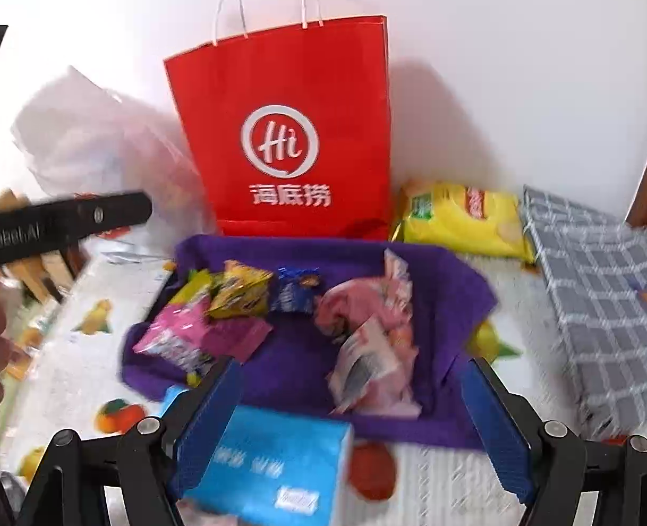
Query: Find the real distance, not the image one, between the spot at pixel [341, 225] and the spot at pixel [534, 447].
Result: 33.0 centimetres
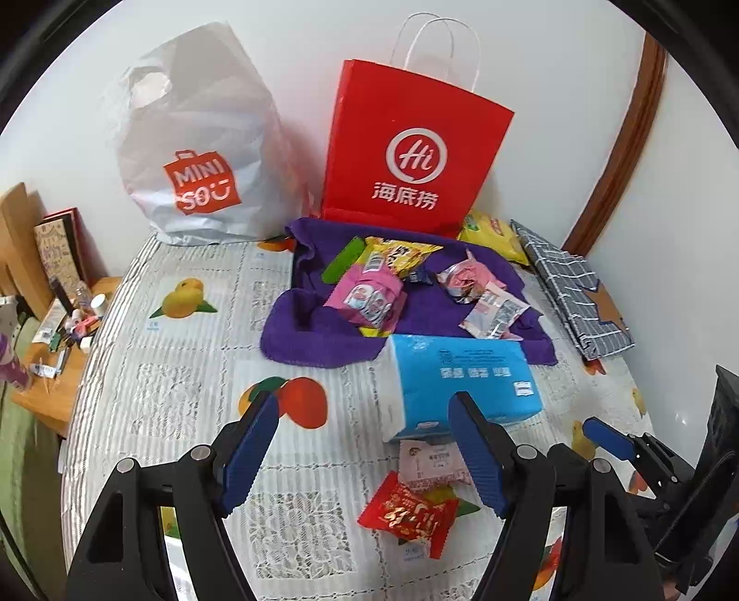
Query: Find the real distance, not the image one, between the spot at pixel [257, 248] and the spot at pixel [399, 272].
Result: 20.7 centimetres
